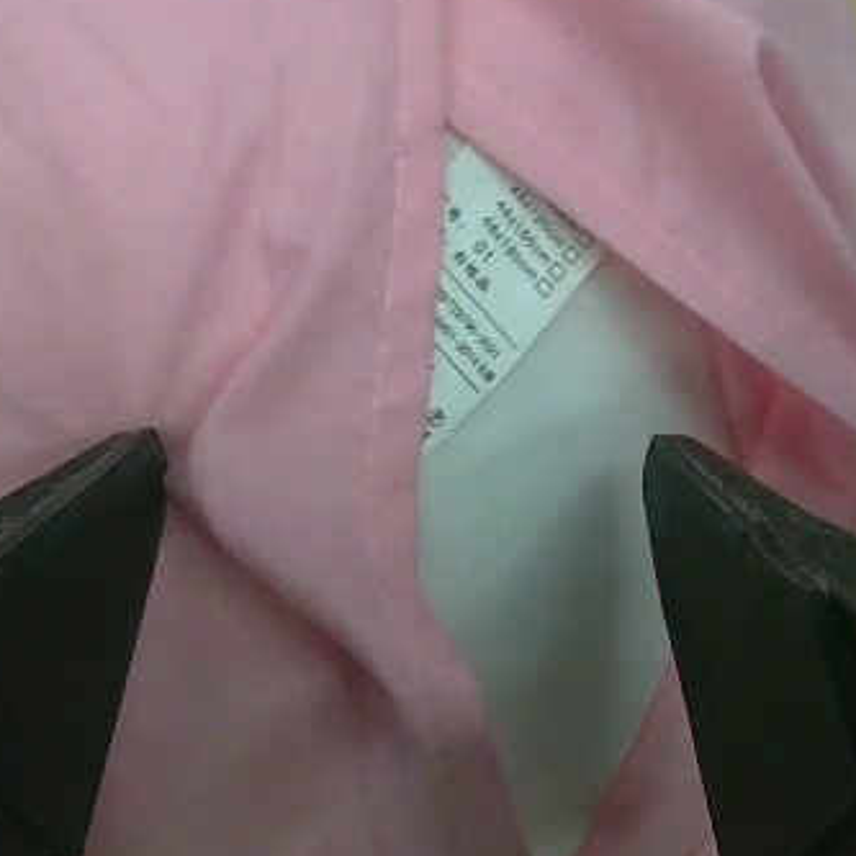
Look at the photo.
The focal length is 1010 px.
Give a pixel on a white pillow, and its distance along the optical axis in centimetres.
(577, 461), 15.9 centimeters
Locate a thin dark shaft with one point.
Not in the image
